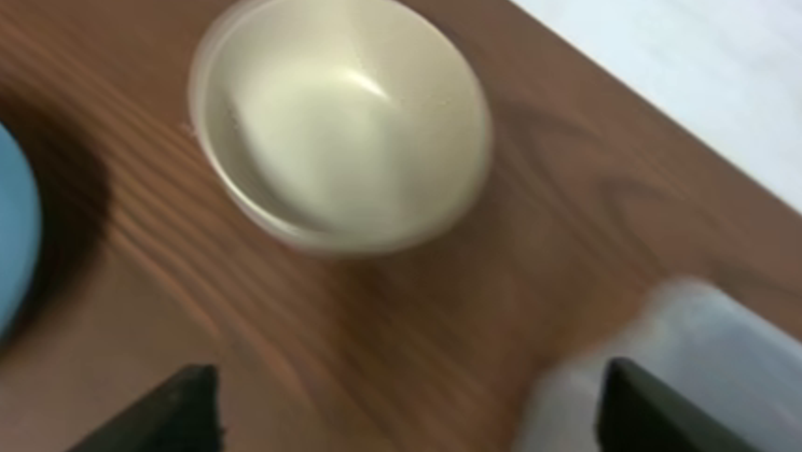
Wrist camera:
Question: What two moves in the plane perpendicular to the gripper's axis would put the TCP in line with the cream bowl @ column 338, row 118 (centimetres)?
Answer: 4.0 cm left, then 7.4 cm down

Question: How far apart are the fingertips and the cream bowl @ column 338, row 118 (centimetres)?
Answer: 33.0 cm

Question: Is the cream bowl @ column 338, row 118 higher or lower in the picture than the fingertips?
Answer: higher

